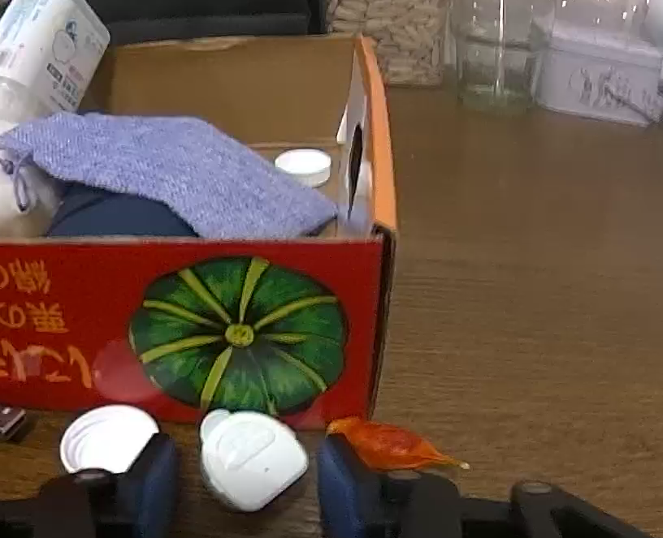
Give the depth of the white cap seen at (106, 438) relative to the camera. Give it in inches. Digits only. 6
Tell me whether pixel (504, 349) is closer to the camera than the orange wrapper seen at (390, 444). No
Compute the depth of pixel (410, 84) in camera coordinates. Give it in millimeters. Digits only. 486
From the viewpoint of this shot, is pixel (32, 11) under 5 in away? No
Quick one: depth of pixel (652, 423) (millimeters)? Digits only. 186
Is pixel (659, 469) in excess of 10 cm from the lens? Yes
